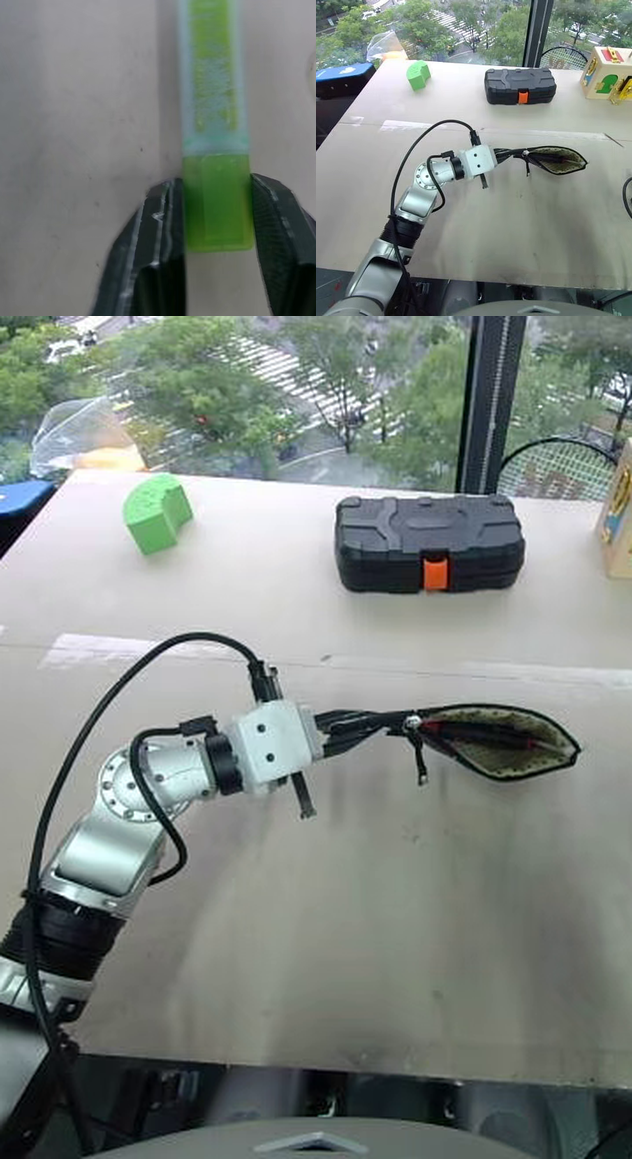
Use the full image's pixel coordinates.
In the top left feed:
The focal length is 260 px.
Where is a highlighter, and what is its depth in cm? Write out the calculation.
Position in the image: (215, 131)
Edge pixels: (182, 127), (247, 123)
Span in pixels = √((247 − 182)² + (127 − 123)²) = 65 px
Real span ≈ 2.3 cm
Distance = focal length × real span ÷ span in pixels = 260 × 2.3 ÷ 65 = 9.2 cm
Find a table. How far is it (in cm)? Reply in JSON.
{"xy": [56, 131], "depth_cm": 10.0}
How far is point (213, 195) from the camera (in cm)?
8.9
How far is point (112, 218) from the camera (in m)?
0.098
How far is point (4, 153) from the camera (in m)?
0.097
